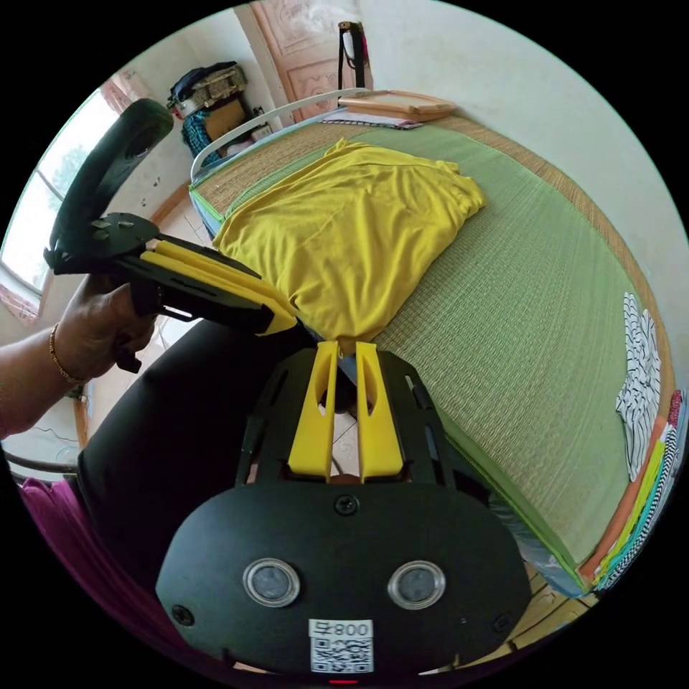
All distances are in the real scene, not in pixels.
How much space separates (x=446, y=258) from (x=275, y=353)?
0.255 m

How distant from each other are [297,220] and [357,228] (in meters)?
0.094

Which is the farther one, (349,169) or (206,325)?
(349,169)

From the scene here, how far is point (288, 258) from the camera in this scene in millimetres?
233

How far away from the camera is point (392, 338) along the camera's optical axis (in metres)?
0.220

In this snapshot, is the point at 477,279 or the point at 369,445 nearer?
the point at 369,445

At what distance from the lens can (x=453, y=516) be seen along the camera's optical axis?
0.131 ft

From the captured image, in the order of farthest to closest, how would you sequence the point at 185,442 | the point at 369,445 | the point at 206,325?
the point at 206,325
the point at 185,442
the point at 369,445

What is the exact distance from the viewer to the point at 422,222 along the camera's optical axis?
0.252 meters

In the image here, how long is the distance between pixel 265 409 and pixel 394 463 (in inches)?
2.10

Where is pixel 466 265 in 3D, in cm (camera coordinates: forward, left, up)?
(24.1, -16.9, 11.8)

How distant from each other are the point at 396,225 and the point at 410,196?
8.5 cm

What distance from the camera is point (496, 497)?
0.164m

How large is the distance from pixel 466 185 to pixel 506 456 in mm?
437

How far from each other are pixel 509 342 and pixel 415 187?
0.957ft

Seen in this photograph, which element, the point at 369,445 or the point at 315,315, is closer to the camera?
the point at 369,445

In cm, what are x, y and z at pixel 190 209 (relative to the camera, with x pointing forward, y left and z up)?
(131.7, 153.2, 136.0)

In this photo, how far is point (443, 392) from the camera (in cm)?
19.7

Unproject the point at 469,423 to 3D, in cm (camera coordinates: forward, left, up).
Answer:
(18.4, -13.0, -7.9)

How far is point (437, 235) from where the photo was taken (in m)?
0.239

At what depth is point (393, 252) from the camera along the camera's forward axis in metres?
0.238

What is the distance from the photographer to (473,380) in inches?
7.80

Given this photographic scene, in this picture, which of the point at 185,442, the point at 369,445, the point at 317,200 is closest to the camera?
the point at 369,445
